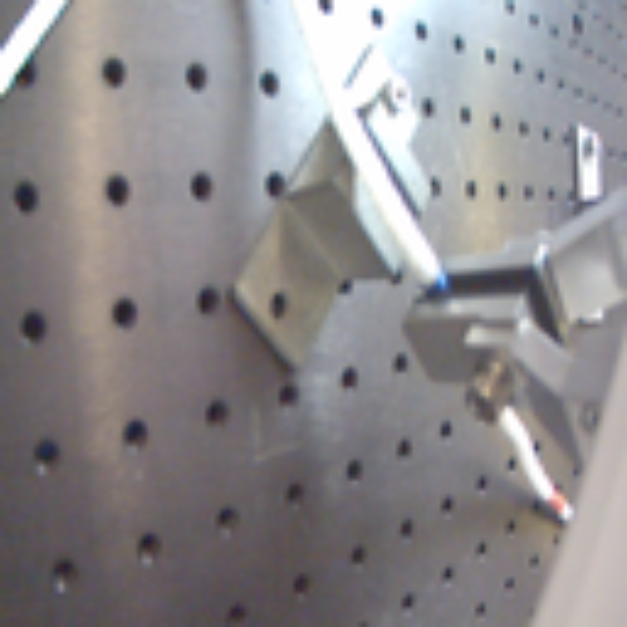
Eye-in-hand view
(1) Measure the straight-line distance from the surface at (472, 565) to the surface at (198, 541).
Solution: 0.136 m or so.
(2) i need the depth for the surface at (198, 541)
Solution: Looks like 0.143 m.
(3) In the actual world, the surface at (604, 159) is how far from the surface at (266, 281)?
Solution: Looks like 0.268 m.
(4) Give the depth of the surface at (604, 159) relative to the camera.
Solution: 0.305 m, roughly.
(5) What's the depth to the surface at (472, 565)?
Solution: Maybe 0.220 m.
(6) From this vantage point, how far off is the surface at (266, 281)?
Solution: 0.153 m.
(7) Can you see whether the surface at (360, 590) or the surface at (164, 477) is farther from the camera?
Solution: the surface at (360, 590)
(8) What is the distance between the camera and the surface at (66, 438)?
Solution: Looks like 0.121 m.
